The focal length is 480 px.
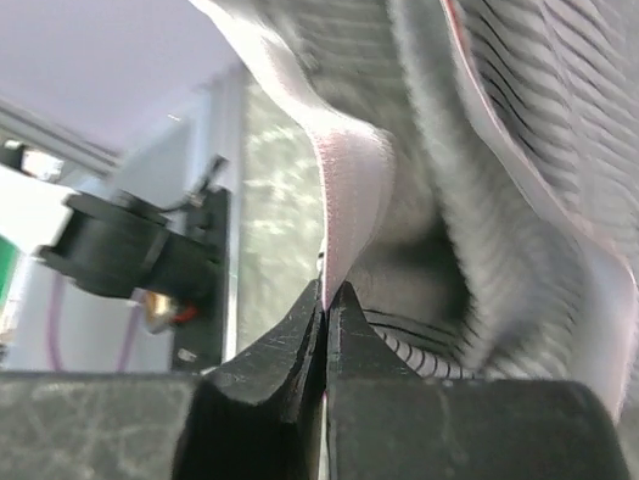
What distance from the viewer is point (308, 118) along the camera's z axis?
4.56 inches

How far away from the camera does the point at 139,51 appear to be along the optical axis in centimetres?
61.7

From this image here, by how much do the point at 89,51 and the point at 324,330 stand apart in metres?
0.638

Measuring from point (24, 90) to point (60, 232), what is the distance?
1.216 feet

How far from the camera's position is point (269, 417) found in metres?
0.044

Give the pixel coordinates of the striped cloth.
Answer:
[533, 126]

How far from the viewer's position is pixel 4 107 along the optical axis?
652 mm

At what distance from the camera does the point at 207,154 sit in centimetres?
60.3

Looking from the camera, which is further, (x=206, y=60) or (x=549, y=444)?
(x=206, y=60)

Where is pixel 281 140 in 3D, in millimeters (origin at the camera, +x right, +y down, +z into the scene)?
(-40, -108, 522)

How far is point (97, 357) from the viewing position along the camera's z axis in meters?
0.594

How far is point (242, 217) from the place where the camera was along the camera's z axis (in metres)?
0.517

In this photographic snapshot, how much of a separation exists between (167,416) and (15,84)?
2.476 ft

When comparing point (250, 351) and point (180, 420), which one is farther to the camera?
point (250, 351)

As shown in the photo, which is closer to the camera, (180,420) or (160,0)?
(180,420)

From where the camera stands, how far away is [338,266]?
0.123 metres

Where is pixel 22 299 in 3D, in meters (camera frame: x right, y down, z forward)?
(-0.482, 0.096, 0.802)

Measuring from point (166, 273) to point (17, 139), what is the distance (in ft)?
1.292
